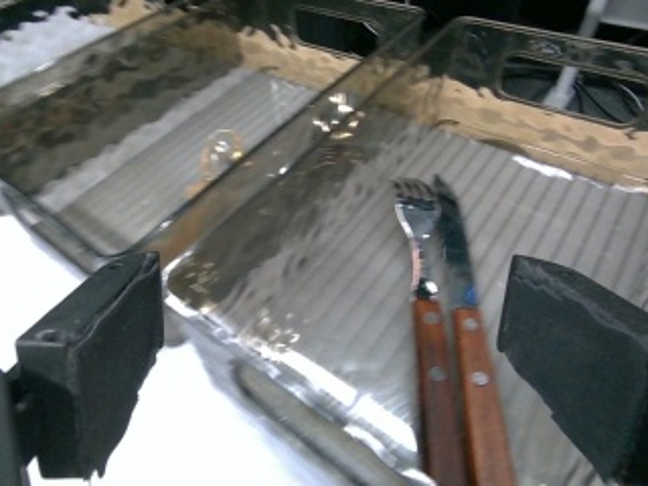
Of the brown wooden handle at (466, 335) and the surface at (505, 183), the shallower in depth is the brown wooden handle at (466, 335).
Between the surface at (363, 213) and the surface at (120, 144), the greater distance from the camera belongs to the surface at (120, 144).
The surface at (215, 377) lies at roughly 19 cm from the camera.
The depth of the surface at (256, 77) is 40 cm.
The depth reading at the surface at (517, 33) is 28 cm.
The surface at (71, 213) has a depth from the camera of 29 cm.
